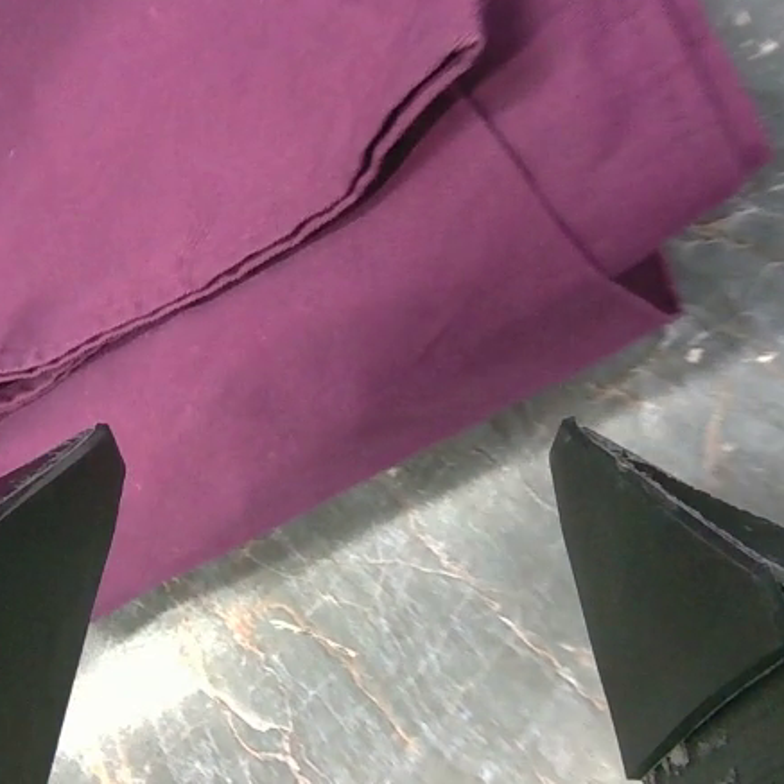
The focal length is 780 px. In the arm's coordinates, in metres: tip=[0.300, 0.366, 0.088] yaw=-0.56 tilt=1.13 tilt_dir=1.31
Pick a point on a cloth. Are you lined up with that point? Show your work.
Cloth: pixel (232, 191)
Spot straight below the gripper: (427, 450)
Gap right in the picture: about -0.037 m
Gap up in the picture: about 0.063 m
Picture right, in the arm's axes = (cos(yaw), sin(yaw)) = (cos(-0.56), sin(-0.56)) = (0.847, -0.531)
Picture up, in the arm's axes = (-sin(yaw), cos(yaw)) = (0.531, 0.847)
Move = gap right * picture right + gap up * picture up = -0.037 * (0.847, -0.531) + 0.063 * (0.531, 0.847) = (0.002, 0.073) m
Goal = tip + move = (0.300, 0.366) + (0.002, 0.073) = (0.302, 0.439) m
Distance to move = sqrt(0.002^2 + 0.073^2) = 0.073 m
Lined up (within 0.02 m)? 0.073 >= 0.02, so no
